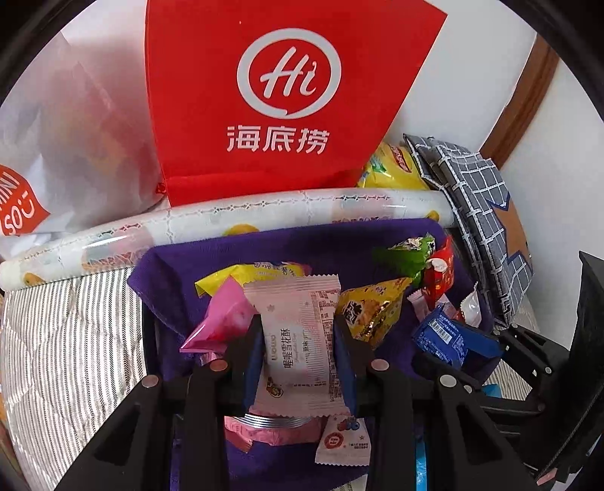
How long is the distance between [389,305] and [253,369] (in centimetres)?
9.2

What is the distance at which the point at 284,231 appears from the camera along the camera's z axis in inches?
7.97

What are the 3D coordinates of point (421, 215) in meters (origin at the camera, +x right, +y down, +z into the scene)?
(0.157, -0.059, 0.261)

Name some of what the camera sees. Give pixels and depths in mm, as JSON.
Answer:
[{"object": "pink pyramid sachet", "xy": [223, 321], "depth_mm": 125}, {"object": "gold pyramid sachet", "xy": [372, 308], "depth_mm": 139}, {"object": "red paper bag", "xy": [279, 94], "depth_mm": 151}, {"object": "pale pink snack packet", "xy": [298, 332], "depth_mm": 108}, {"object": "purple cloth-lined bin", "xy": [181, 264], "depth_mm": 176}]

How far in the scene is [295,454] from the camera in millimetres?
123

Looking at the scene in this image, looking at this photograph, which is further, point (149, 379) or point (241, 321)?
point (241, 321)

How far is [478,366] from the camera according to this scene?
0.580ft

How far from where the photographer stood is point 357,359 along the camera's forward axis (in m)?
0.081

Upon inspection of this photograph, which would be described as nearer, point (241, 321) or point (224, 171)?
point (241, 321)

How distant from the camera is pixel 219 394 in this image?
66 mm

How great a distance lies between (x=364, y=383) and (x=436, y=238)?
0.250m

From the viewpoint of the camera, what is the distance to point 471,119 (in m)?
0.329

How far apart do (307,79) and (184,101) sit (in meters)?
0.098

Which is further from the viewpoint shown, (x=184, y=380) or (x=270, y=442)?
(x=270, y=442)

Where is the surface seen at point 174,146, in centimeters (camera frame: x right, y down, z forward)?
(-10.8, -10.1, 16.4)

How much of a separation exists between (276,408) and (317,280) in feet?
0.237

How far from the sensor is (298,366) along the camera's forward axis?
0.103m

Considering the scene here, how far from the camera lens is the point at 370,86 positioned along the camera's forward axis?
153 mm
